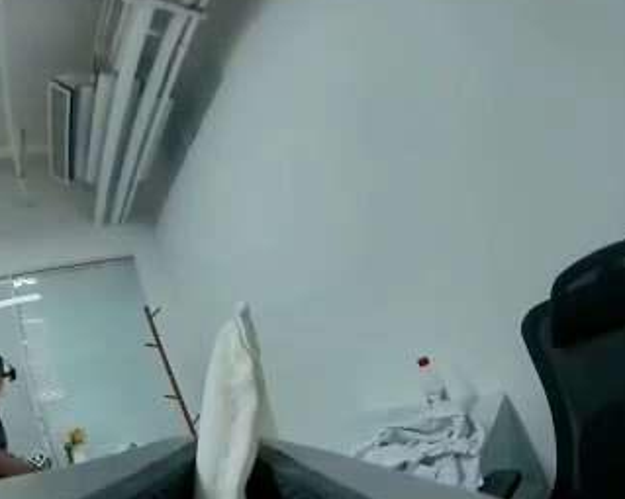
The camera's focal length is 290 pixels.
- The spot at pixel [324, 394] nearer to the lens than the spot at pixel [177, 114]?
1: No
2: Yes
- 2
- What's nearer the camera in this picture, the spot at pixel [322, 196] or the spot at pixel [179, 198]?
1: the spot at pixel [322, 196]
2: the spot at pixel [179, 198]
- 1
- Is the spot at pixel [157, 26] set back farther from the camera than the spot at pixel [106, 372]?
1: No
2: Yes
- 1
